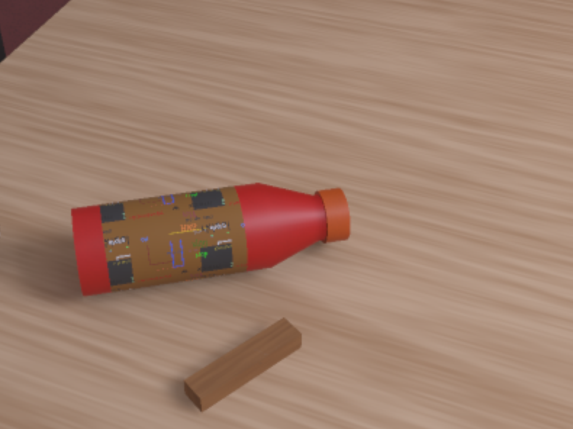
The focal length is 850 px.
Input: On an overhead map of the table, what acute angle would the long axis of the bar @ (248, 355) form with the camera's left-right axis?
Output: 40°
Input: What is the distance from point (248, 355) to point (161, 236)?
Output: 0.076 m
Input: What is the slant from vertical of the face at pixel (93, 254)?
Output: 39°
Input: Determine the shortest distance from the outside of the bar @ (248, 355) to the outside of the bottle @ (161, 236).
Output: 0.034 m
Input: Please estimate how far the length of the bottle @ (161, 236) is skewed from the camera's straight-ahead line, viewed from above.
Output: 75°
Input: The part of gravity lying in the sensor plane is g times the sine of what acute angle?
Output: 47°
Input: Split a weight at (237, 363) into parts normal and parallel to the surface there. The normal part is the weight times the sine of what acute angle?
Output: 90°
